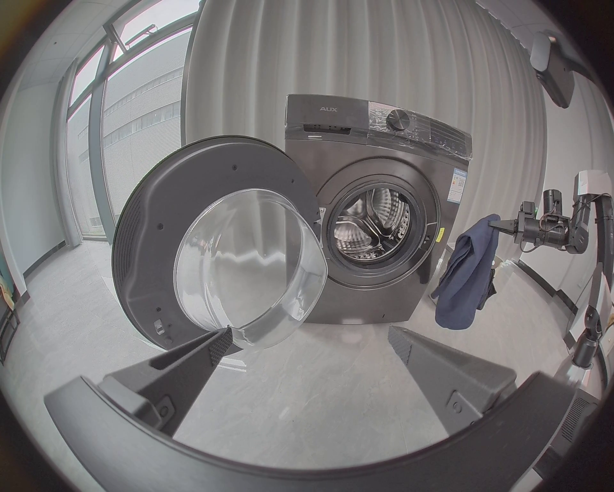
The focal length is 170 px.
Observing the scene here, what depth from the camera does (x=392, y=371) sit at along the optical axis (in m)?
0.51

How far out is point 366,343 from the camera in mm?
631

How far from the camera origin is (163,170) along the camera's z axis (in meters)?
0.15

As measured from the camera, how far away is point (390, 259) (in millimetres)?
582

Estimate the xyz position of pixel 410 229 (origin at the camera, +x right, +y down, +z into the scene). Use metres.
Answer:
(0.370, -0.057, 0.529)

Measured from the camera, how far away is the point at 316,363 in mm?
553

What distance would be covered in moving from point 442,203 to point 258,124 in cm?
92.8

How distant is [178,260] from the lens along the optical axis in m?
0.19

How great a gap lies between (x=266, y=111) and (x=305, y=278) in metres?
0.90

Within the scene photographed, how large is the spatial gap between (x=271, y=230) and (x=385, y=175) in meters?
0.36

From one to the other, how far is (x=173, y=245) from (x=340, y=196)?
414 mm

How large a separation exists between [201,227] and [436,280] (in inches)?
43.69

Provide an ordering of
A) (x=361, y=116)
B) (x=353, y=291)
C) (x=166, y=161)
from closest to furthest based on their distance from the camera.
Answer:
(x=166, y=161) → (x=361, y=116) → (x=353, y=291)

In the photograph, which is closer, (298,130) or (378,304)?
(298,130)

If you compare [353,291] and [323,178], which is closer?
[323,178]

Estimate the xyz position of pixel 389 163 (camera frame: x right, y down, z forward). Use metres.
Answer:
(0.231, -0.228, 0.407)

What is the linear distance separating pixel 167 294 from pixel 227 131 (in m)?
0.95

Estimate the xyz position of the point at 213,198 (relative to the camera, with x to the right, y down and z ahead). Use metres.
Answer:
(-0.130, -0.065, 0.209)

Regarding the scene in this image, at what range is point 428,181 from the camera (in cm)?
41.3

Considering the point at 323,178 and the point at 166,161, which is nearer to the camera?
the point at 166,161

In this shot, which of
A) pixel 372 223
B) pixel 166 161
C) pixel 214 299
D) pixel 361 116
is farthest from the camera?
pixel 372 223

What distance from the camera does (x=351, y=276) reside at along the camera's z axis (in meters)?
0.58

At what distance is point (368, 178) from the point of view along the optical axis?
0.43 meters
